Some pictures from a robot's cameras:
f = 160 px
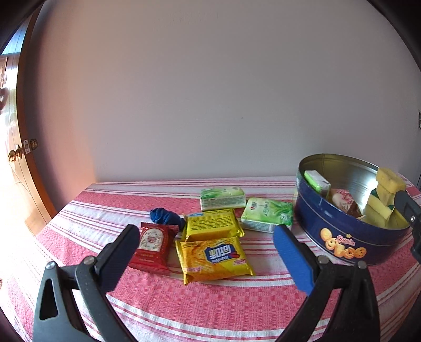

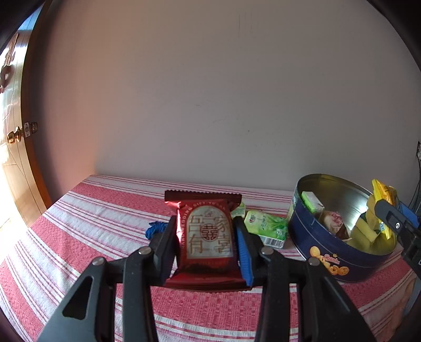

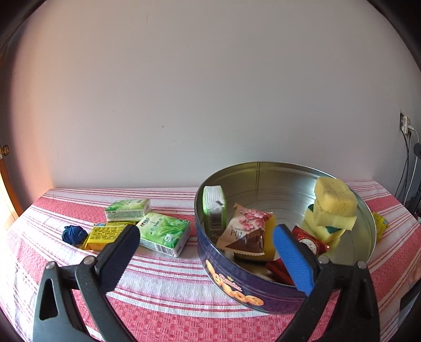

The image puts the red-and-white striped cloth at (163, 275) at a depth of 16.1 centimetres.
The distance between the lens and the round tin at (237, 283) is 11.5 centimetres.
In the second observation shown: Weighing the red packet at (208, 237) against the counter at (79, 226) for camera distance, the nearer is the red packet.
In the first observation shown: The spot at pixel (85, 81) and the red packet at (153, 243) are 48.2 centimetres apart.
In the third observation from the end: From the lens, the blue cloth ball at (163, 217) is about 21.6 centimetres away.
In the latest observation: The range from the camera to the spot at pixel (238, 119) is 29.7 centimetres.
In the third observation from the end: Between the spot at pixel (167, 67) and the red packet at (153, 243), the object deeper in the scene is the spot at pixel (167, 67).
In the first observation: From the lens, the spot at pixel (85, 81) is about 30.3 centimetres away.
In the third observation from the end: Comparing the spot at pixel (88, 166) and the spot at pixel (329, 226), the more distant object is the spot at pixel (88, 166).
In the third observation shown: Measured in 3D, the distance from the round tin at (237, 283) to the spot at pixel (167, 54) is 37.0 centimetres.
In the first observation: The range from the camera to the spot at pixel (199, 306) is 12.5 centimetres.
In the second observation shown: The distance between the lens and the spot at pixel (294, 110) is 29.3 centimetres.
